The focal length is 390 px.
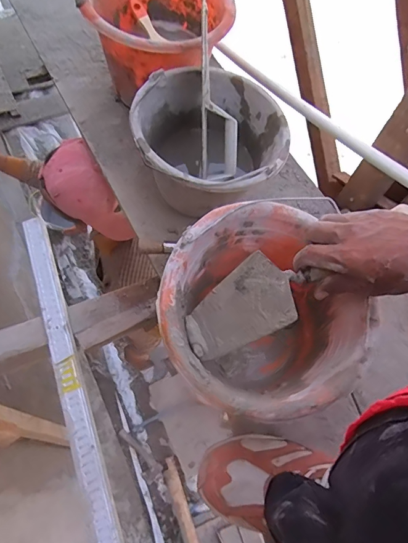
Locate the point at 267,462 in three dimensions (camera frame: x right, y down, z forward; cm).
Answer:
(7.6, 22.9, 46.8)

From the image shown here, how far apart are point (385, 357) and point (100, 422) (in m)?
1.813

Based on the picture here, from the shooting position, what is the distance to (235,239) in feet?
1.745

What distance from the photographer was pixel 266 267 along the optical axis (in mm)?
438

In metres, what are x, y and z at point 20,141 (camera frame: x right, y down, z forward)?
(-1.182, -0.837, 2.512)

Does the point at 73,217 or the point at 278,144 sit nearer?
the point at 278,144

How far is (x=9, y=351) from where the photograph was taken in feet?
2.075

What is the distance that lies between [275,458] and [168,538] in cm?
194.4

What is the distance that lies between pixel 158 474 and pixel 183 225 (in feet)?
5.972

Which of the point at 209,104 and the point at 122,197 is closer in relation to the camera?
the point at 209,104

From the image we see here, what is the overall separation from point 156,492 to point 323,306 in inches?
76.31

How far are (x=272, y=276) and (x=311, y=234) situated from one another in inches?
2.55

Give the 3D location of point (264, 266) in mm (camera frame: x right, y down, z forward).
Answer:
(69, -6, 440)

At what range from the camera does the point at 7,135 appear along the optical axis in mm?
2472

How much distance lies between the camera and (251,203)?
49.5 centimetres

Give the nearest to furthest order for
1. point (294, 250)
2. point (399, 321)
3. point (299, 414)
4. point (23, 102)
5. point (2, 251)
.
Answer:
point (299, 414)
point (294, 250)
point (399, 321)
point (2, 251)
point (23, 102)

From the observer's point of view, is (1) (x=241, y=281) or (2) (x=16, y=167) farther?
(2) (x=16, y=167)

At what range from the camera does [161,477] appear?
2099 millimetres

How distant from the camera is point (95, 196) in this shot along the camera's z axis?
852 mm

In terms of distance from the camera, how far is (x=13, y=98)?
2.471 meters

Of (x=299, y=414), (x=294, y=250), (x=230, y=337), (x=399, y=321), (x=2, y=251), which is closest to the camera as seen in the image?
(x=299, y=414)

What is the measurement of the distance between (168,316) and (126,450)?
1944 mm

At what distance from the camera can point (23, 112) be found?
250.6 centimetres
